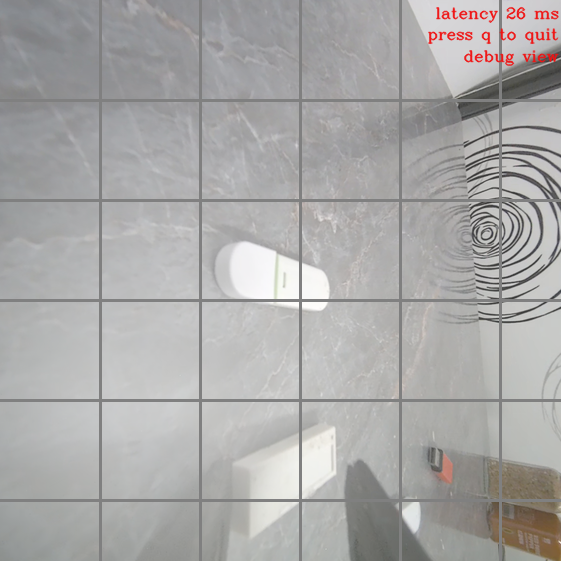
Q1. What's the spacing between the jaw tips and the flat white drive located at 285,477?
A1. 0.6 in.

